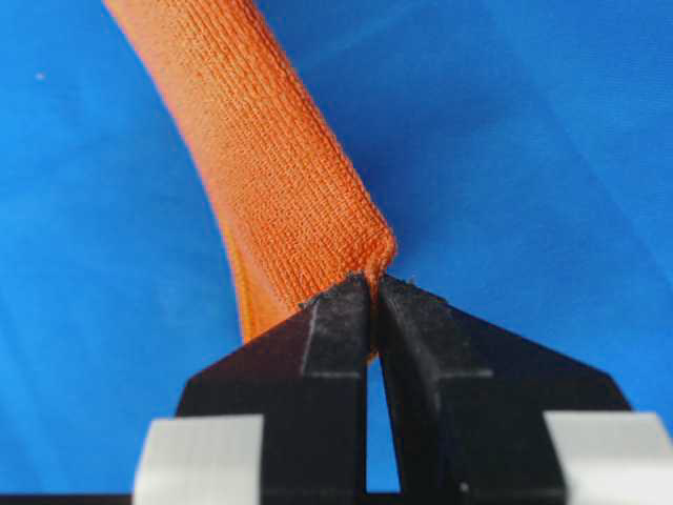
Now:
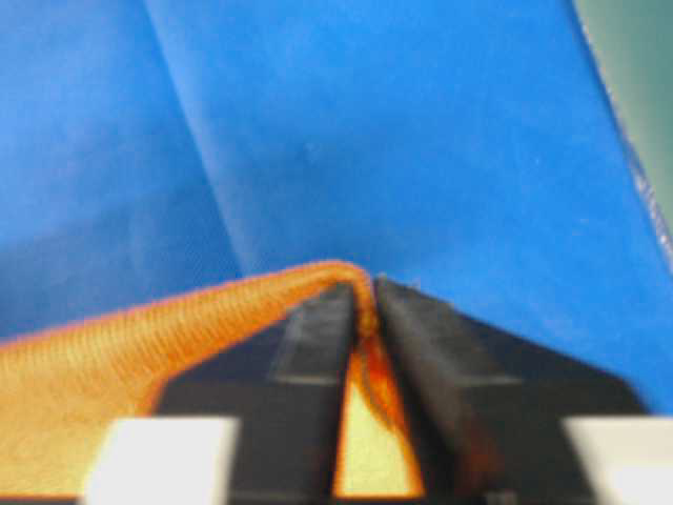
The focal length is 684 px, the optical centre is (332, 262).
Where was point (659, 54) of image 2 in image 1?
out of view
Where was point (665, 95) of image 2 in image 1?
out of view
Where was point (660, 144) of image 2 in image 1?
out of view
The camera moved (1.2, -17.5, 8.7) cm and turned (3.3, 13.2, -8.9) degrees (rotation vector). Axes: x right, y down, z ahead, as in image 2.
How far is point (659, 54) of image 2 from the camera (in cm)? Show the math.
Match in image 1: out of view, so can't triangulate
Depth by eye ≈ 29.4 cm
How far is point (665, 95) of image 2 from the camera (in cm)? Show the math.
Match in image 1: out of view, so can't triangulate
Depth by eye ≈ 29.1 cm
